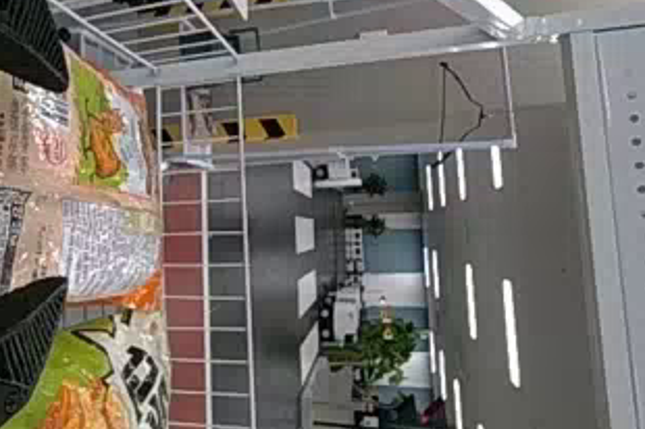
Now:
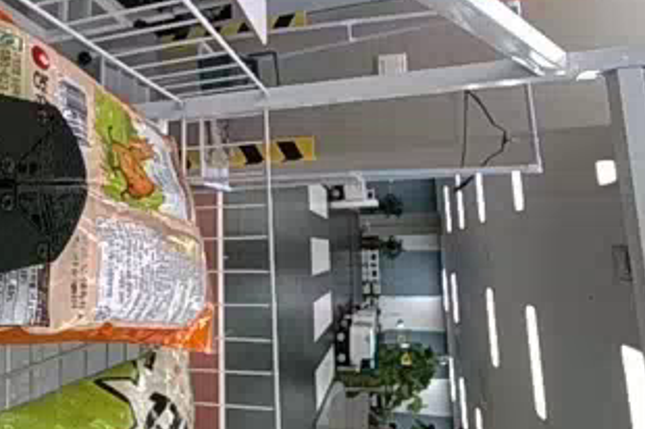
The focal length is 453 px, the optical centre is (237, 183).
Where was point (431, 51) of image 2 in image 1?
[411, 25]
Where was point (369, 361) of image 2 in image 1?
[352, 336]
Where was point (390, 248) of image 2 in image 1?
[373, 227]
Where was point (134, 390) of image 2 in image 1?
[111, 342]
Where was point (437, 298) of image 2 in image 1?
[419, 275]
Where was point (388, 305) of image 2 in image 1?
[371, 282]
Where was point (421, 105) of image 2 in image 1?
[402, 82]
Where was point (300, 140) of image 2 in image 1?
[283, 117]
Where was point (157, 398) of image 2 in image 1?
[134, 352]
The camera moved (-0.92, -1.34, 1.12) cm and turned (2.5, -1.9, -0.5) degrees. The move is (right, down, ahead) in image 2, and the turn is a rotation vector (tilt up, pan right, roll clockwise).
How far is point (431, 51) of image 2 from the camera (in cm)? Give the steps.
In image 1: (411, 25)
Lens distortion: small
With the camera's turn undone = (411, 25) rotated by (-2.5, 1.9, 0.5) degrees = (427, 46)
Shift in y = 46 - 51 = -5 px, too small to triangulate
Estimated depth ≈ 190.2 cm
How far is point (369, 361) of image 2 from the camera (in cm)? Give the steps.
In image 1: (352, 336)
Lens distortion: small
With the camera's turn undone = (352, 336) rotated by (-2.5, 1.9, 0.5) degrees = (369, 361)
Shift in x = 369 - 369 = 0 px, too small to triangulate
Estimated depth ≈ 792.2 cm
